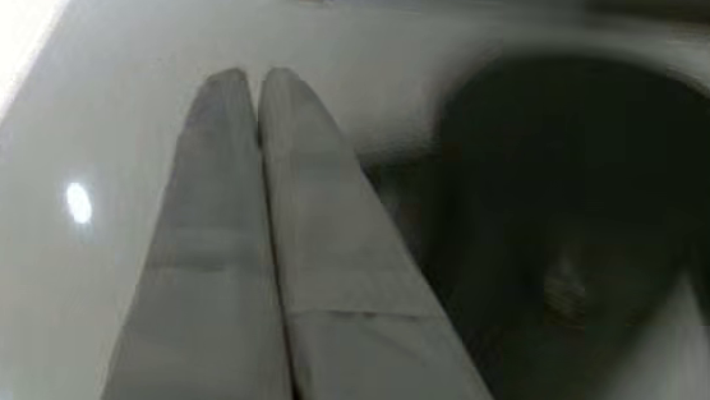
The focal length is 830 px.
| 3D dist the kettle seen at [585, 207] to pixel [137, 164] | 15.2 inches |
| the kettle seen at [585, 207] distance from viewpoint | 13.4 inches |
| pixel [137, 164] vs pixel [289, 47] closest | pixel [137, 164] |
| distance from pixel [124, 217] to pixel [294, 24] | 10.6 inches |
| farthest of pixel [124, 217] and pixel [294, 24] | pixel [294, 24] |
